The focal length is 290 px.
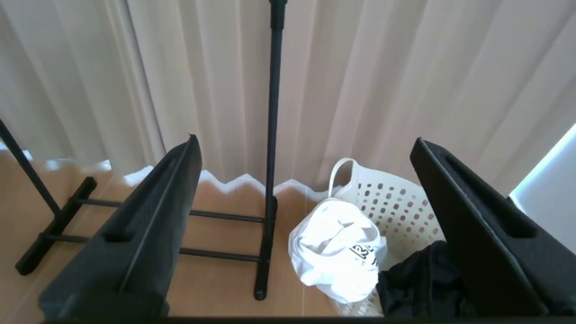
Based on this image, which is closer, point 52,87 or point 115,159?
point 52,87

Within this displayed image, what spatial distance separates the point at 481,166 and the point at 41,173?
183.8 centimetres

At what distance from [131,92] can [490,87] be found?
3.959 ft

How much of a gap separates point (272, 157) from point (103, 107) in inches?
27.54

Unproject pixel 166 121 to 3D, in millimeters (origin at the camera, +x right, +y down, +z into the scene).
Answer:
(-445, -152, 1062)

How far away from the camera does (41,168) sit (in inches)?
50.11

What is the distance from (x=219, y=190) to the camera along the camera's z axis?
50.35 inches

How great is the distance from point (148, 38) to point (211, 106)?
0.276 metres

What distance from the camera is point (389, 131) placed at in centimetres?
105.7

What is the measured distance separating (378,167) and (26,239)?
1.321 metres

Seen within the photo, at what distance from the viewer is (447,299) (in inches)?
23.90

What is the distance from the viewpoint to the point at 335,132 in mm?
1074

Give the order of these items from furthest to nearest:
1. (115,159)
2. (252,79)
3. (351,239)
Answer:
(115,159)
(252,79)
(351,239)

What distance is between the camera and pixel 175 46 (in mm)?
911

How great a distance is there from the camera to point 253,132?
1.150m

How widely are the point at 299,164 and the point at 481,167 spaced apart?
723mm

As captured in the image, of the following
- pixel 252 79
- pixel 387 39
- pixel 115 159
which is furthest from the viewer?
pixel 115 159

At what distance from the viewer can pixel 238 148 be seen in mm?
1201

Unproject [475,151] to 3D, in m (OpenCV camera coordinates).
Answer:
(0.707, -0.043, 1.109)

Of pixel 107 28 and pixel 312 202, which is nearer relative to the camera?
pixel 107 28

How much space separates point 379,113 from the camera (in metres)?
1.022

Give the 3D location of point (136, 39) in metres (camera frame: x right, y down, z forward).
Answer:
(-0.451, -0.366, 0.859)

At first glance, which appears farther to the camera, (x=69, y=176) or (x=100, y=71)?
(x=69, y=176)
